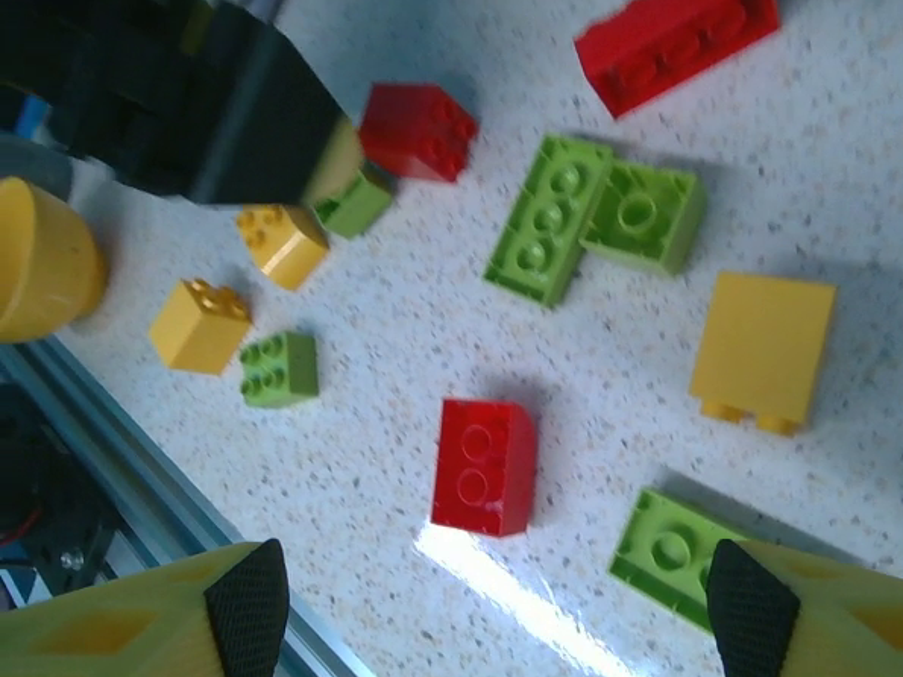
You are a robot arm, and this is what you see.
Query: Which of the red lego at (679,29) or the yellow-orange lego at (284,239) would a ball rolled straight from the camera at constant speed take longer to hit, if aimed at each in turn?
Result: the yellow-orange lego
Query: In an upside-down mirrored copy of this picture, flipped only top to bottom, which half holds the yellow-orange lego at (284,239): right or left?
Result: left
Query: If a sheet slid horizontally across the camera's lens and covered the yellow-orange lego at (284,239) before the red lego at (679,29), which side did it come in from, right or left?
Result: left
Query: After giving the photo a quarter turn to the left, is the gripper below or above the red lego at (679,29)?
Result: below
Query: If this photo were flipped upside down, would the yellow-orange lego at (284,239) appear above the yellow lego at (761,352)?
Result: no
